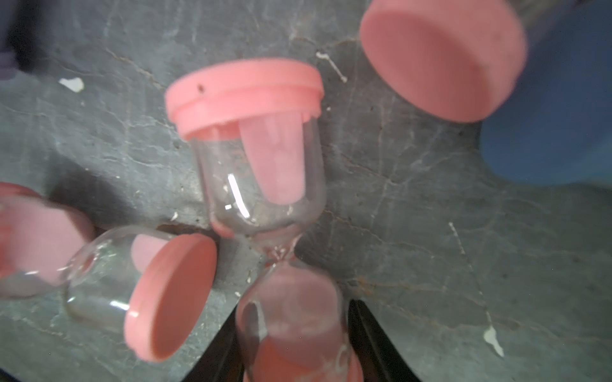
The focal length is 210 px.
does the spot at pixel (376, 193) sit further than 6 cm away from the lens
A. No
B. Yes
B
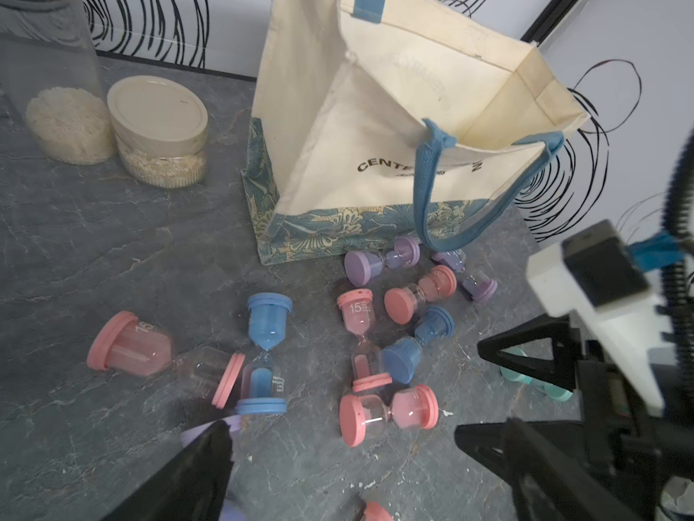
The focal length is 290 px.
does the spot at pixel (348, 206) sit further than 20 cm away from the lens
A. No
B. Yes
B
